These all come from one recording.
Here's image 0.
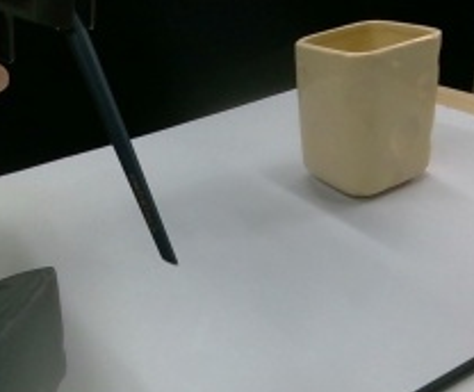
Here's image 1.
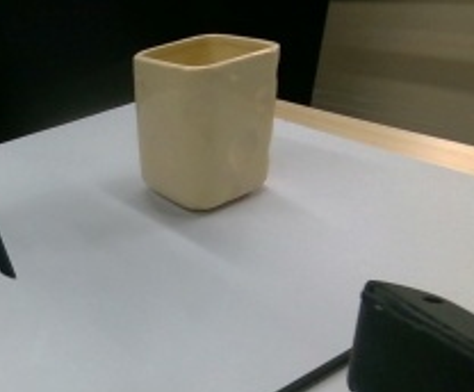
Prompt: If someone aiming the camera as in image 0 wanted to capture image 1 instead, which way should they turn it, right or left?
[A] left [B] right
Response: [B] right

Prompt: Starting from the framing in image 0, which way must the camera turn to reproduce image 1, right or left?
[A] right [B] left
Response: [A] right

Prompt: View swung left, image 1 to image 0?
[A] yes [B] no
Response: [A] yes

